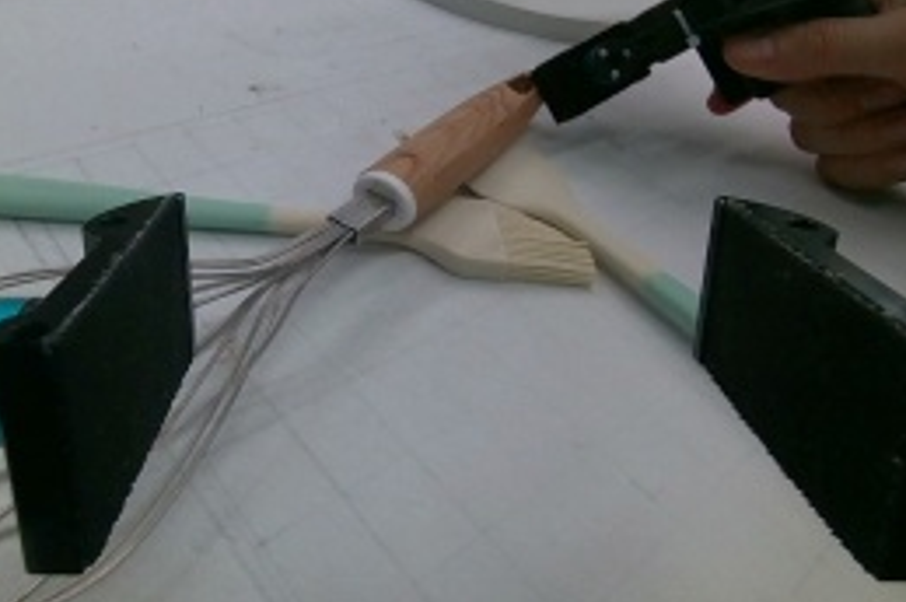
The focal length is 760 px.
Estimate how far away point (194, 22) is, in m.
0.339
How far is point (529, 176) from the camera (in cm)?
27.2
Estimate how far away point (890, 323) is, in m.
0.071
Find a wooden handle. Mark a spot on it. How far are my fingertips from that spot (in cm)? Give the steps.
Where the fingertips would meet: pixel (439, 258), depth ~ 11.4 cm
Wooden handle: pixel (418, 176), depth ~ 22.1 cm
Ahead = object depth - fingertip depth = 22.1 - 11.4 = 10.7 cm
Right of the fingertips ~ 0.3 cm
Down from the fingertips ~ -1.7 cm
Distance = sqrt(ahead**2 + right**2 + down**2) = sqrt(10.7**2 + 0.3**2 + (-1.7)**2) = 10.8 cm
